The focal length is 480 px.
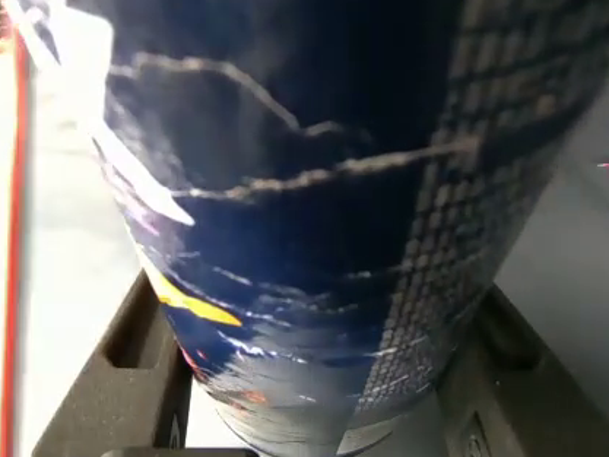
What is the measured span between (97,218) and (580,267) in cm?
25.1

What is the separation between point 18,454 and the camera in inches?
7.32

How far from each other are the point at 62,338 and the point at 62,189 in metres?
0.10

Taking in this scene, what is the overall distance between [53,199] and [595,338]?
288 mm

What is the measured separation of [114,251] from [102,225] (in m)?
0.02

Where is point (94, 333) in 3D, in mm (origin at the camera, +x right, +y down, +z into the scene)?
(-101, 51, 222)

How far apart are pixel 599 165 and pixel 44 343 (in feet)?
0.93

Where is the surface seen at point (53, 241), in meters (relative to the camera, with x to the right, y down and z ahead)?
(-0.138, 0.007, 0.253)

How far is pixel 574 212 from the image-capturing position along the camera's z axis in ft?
0.82

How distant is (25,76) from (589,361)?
385mm

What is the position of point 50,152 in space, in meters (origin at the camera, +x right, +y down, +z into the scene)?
(-0.162, -0.048, 0.294)

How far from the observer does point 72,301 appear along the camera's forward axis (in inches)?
9.14

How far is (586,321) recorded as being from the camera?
0.722ft

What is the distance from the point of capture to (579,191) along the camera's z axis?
0.26 metres

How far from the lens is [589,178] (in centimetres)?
25.3

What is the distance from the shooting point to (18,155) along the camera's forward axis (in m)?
0.29

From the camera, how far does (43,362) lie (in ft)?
0.69

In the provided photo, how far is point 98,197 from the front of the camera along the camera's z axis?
0.27 metres
